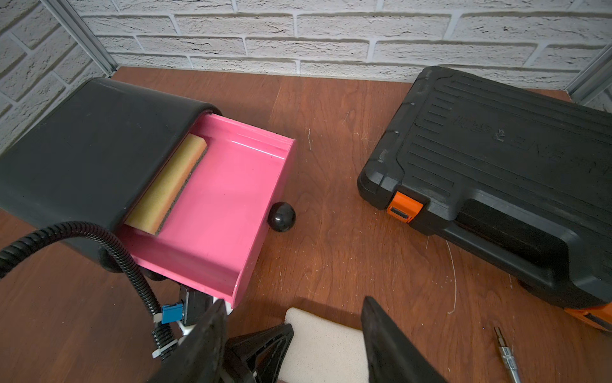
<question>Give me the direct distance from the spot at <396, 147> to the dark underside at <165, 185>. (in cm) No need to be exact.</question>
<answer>31 cm</answer>
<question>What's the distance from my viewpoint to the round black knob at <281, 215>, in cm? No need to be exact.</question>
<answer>24 cm</answer>
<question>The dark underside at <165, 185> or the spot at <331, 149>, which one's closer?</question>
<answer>the dark underside at <165, 185></answer>
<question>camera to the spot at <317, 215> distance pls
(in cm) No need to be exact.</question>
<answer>36 cm</answer>
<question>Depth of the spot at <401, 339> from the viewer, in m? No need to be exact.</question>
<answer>0.07 m</answer>
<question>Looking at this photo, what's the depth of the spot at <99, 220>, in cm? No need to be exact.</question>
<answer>19 cm</answer>
